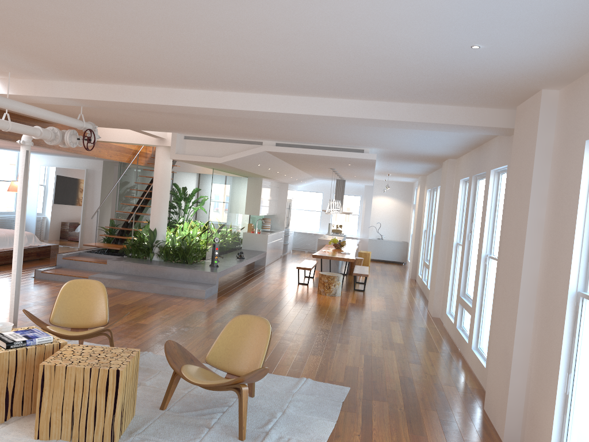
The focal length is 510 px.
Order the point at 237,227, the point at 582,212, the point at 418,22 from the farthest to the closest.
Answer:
the point at 237,227 > the point at 582,212 > the point at 418,22

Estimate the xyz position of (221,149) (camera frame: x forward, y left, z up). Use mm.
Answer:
(8564, 1222, 1202)

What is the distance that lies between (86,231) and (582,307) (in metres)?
12.6

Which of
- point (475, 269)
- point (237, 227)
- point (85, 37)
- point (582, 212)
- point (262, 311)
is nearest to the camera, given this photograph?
point (582, 212)

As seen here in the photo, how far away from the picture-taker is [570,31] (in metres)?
2.73

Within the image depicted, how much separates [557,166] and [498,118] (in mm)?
1133

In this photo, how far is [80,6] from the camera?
3.04 meters

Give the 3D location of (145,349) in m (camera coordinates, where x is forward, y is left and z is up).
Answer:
(5.58, 1.63, -1.40)

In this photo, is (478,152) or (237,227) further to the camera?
(237,227)

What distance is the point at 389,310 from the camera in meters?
8.95

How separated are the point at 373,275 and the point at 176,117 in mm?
8049

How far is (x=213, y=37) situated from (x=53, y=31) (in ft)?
3.93

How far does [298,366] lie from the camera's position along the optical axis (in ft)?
17.9

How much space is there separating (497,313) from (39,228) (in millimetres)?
12459

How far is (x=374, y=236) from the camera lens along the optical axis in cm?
1739

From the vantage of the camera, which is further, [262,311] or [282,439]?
[262,311]

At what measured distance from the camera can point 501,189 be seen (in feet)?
19.2

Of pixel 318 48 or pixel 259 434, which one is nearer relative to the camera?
pixel 318 48

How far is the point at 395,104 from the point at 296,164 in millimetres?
6014

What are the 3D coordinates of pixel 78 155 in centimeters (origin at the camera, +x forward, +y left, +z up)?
(1201, 509, 154)

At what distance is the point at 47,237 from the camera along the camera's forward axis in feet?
44.4

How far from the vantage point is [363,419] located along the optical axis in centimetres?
426

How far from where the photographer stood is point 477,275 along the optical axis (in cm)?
612
